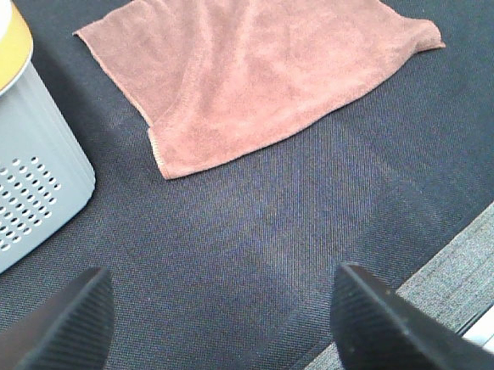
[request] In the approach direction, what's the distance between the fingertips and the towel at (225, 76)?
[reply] 37.8 centimeters.
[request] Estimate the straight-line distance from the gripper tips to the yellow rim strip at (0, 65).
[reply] 20.2 centimeters.
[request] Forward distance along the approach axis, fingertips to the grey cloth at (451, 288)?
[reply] 18.1 centimeters.
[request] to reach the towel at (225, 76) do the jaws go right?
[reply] Yes.
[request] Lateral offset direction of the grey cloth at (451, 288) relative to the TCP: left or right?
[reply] Right.
